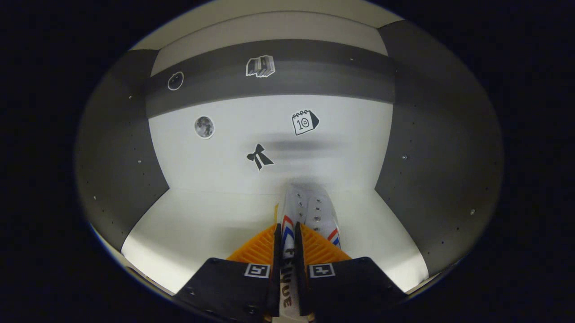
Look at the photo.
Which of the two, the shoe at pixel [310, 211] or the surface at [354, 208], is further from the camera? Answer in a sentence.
The surface at [354, 208] is farther.

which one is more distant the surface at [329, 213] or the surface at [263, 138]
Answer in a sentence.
That would be the surface at [263, 138].

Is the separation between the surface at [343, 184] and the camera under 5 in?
No

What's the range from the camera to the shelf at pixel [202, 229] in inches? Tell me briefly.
Somewhere near 6.8 in.

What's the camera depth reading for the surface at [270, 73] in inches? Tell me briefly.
About 6.8 in.

